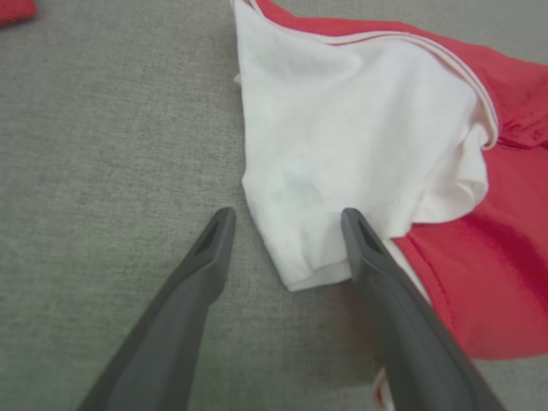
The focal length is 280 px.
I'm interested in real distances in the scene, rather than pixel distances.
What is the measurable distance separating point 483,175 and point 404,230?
4.0 centimetres

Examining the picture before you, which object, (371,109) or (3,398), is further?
(371,109)

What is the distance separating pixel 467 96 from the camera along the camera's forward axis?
0.376 feet

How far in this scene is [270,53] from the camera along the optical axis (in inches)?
5.00

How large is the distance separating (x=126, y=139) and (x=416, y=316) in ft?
0.398

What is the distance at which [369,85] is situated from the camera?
0.396ft

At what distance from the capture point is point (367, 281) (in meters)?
0.079

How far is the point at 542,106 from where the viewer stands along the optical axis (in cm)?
14.3

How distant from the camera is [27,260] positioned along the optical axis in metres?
0.099

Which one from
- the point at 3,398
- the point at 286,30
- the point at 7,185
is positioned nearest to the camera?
the point at 3,398

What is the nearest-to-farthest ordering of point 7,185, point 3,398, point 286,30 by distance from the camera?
point 3,398 < point 7,185 < point 286,30

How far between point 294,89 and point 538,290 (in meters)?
0.134

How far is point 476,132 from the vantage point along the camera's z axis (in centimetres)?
11.4

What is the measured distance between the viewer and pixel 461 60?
0.126 m

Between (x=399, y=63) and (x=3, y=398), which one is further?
(x=399, y=63)

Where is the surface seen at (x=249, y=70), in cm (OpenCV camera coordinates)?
(-1.1, -6.3, 12.9)

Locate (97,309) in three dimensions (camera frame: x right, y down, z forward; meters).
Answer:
(-0.058, 0.034, 0.097)

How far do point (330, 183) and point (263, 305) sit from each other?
55mm

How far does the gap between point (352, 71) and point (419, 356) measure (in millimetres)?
117

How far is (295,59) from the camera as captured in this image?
4.95 inches

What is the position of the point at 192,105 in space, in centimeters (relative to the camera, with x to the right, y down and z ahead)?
(-3.7, -4.6, 12.9)

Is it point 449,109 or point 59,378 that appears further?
point 449,109

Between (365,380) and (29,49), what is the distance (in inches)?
7.91
